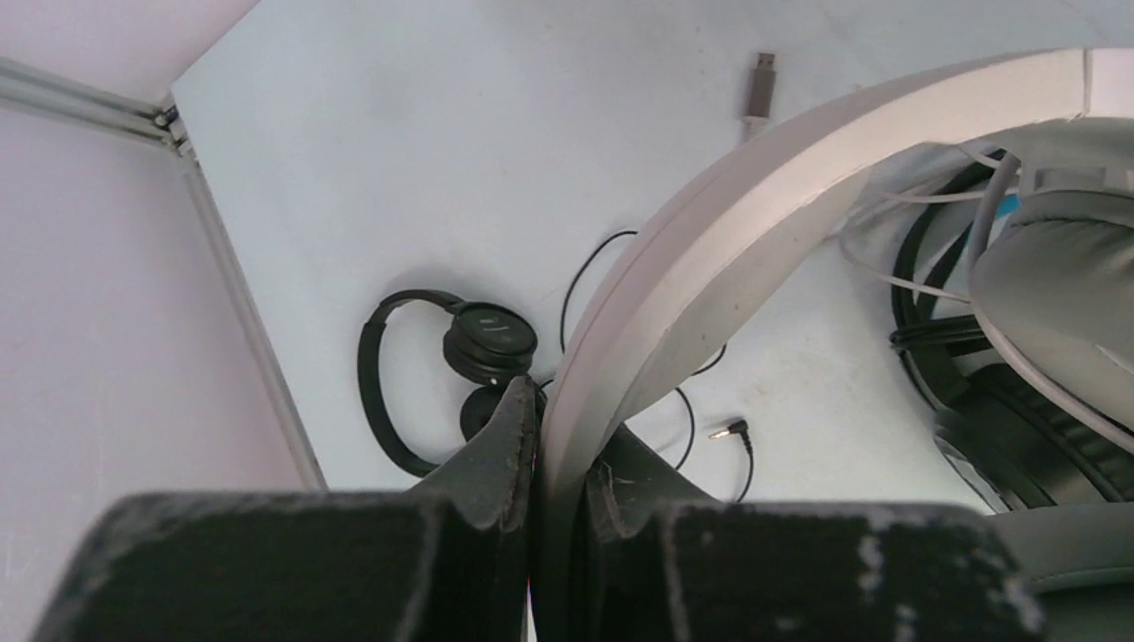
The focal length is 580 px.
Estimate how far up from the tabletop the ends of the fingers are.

~28.9 cm

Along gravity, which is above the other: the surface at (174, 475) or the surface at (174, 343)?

the surface at (174, 475)

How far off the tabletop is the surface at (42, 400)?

~15.4 cm

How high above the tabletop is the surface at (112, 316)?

~8.3 cm

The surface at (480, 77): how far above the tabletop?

~0.0 cm

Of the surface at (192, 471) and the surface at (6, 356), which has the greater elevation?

the surface at (6, 356)

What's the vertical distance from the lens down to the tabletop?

~42.8 cm

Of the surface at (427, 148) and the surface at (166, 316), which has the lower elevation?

the surface at (427, 148)

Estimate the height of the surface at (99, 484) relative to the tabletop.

~13.5 cm

